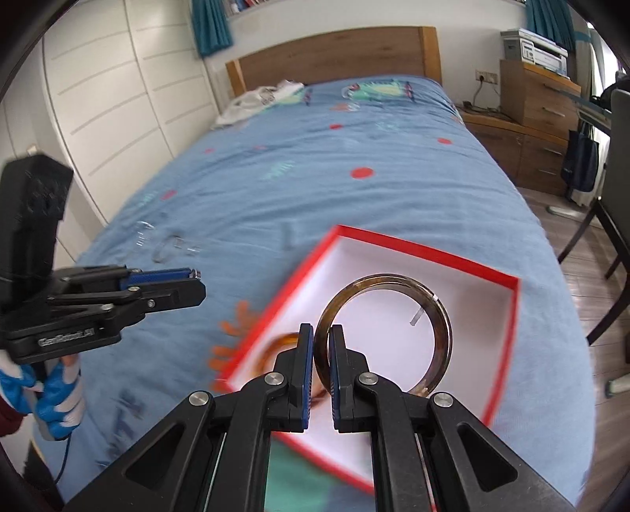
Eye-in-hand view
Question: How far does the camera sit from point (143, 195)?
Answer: 71.4 cm

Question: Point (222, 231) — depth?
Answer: 37.7 cm

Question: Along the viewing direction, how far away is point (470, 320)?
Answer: 19.3 cm

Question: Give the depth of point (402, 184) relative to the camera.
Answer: 37.4 cm

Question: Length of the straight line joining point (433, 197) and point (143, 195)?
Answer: 94.7 cm

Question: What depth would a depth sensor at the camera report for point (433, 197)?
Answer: 33.3 cm

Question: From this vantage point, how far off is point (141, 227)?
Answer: 49.3 cm

